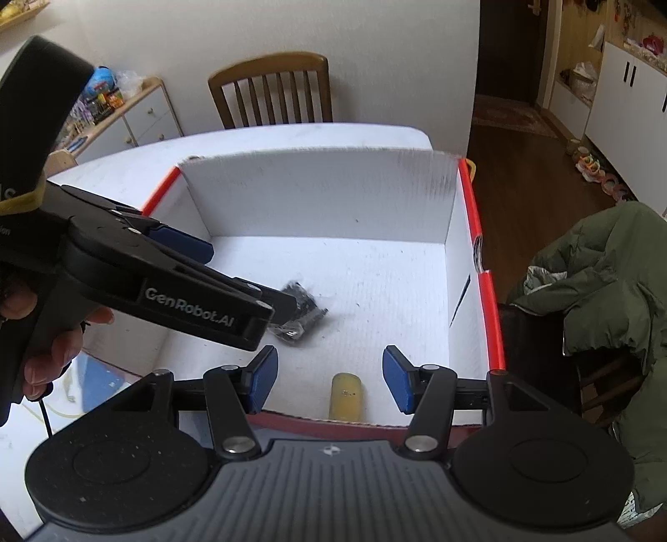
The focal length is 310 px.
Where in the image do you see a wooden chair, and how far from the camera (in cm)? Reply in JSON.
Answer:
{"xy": [271, 88], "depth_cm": 100.5}

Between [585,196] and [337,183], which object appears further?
[585,196]

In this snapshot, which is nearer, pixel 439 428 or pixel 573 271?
pixel 439 428

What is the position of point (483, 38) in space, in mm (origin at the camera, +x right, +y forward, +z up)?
(1256, 1755, 1959)

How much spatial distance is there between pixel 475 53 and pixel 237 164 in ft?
3.61

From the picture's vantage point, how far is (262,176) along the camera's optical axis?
28.7cm

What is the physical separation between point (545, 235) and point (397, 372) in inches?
61.63

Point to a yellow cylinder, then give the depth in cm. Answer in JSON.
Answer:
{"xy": [346, 396], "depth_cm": 21.3}

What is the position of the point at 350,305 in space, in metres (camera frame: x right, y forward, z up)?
(0.018, 0.284, -0.025)

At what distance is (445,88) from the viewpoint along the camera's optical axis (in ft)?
3.22

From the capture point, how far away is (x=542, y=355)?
1.668ft

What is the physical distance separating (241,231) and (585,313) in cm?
57.5

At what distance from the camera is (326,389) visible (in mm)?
239

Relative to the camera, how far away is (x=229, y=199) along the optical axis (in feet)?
1.03

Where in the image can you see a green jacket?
(605,284)

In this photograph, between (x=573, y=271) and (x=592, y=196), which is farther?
(x=592, y=196)

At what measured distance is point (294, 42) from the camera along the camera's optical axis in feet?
2.96

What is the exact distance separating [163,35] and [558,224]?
205.3cm

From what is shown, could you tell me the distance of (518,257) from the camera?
1.20 m

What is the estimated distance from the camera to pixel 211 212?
1.086ft
